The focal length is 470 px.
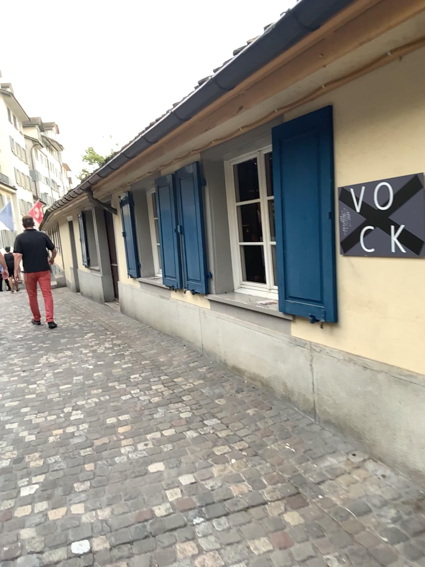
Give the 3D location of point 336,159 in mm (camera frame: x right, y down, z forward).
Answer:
(696, -691, 2674)

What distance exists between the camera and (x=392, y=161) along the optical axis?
228cm

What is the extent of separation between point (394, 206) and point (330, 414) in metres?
1.39

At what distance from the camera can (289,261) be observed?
3.13 metres

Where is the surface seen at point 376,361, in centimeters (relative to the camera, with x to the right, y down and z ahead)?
(87, 42, 252)

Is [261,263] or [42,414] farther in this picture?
[261,263]

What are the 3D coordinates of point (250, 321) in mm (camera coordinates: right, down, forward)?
(300, 320, 3852)

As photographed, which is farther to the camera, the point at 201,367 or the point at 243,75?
the point at 201,367

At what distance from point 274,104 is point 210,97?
1.44ft

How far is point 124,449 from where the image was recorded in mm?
2961

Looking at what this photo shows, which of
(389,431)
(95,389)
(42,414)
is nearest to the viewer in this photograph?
(389,431)

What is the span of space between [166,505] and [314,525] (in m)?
0.73

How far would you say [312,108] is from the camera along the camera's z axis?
280 centimetres

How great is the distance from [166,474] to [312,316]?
1275 mm

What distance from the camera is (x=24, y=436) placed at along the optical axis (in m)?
3.27

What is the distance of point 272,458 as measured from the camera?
2.71 m

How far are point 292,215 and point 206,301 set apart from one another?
1.71m

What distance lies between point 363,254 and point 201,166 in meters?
2.29

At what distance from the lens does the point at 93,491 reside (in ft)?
8.30

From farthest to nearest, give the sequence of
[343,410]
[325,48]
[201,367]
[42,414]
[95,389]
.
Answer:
[201,367]
[95,389]
[42,414]
[343,410]
[325,48]

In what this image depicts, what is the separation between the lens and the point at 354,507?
225 centimetres

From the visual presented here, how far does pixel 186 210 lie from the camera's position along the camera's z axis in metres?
4.73

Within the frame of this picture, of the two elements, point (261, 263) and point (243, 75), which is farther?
point (261, 263)
